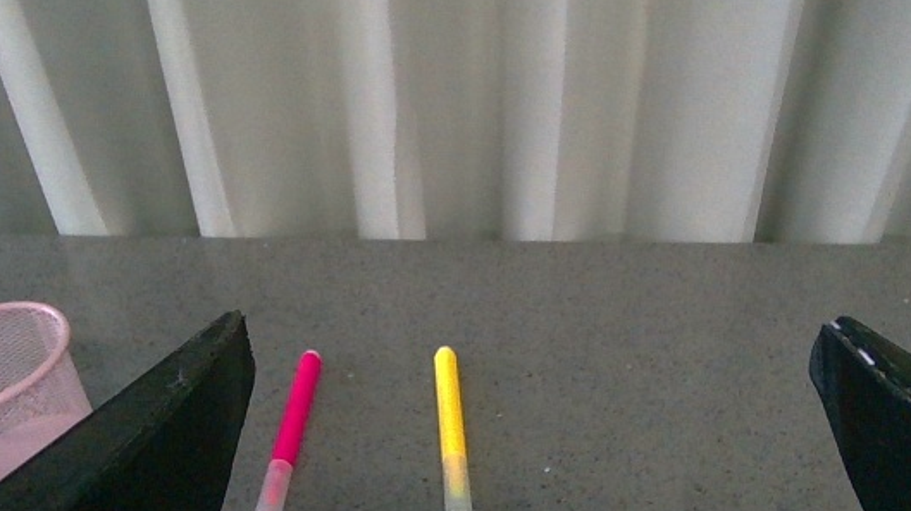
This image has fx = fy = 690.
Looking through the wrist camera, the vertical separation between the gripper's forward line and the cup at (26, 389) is 20 cm down.
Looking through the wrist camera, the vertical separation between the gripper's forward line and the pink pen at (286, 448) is 29 cm down.
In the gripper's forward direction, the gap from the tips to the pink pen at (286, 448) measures 21 cm.
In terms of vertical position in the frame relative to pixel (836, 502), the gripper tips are further up.
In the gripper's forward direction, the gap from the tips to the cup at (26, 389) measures 17 cm.
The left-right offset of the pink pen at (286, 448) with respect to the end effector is 12 cm to the left.
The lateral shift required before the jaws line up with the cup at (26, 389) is 24 cm to the left.
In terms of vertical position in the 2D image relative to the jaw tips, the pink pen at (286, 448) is further down.
